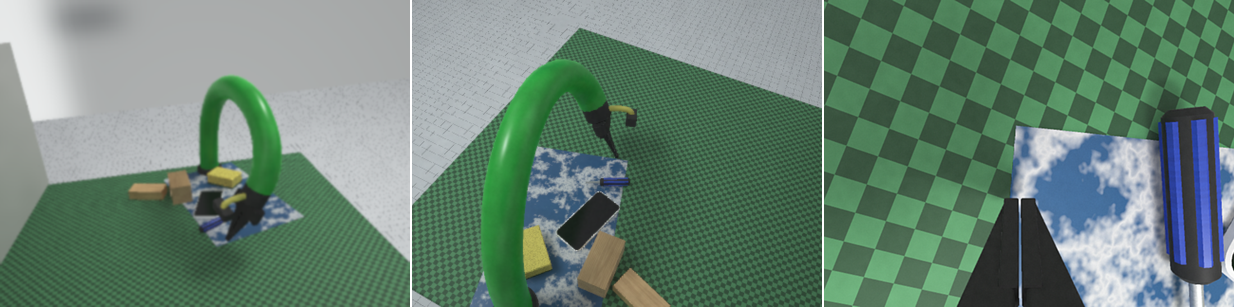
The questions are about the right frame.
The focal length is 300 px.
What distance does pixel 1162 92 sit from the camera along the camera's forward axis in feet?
0.468

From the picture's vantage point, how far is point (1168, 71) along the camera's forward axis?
143mm

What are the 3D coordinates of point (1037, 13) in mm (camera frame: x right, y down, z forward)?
(3, -55, 119)

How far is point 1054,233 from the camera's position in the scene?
127 millimetres

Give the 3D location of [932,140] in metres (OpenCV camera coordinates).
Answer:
(-0.035, -0.005, 0.108)

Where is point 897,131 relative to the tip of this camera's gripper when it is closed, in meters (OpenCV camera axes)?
(-0.042, -0.027, -0.007)

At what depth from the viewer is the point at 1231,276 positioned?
0.156 metres

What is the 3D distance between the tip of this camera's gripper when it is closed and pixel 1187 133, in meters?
0.074

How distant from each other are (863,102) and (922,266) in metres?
0.061

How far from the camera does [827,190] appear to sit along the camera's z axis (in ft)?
0.318

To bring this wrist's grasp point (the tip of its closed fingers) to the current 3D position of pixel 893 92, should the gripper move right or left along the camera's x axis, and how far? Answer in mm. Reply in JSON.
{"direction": "left", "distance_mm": 43}

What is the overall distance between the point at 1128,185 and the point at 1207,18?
0.090m

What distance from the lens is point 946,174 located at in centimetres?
11.0

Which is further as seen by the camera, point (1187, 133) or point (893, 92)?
point (1187, 133)

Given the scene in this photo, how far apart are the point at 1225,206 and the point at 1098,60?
103 millimetres

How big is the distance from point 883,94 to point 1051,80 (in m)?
0.063

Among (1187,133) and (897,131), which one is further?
(1187,133)

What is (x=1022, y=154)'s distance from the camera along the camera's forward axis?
0.393ft

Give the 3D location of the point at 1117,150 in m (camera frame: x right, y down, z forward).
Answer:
(0.039, -0.002, 0.135)

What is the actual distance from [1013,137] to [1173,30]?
0.092 m

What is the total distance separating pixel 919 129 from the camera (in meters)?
0.106

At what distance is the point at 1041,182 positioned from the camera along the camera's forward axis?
0.405 feet

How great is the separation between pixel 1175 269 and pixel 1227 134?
74 millimetres
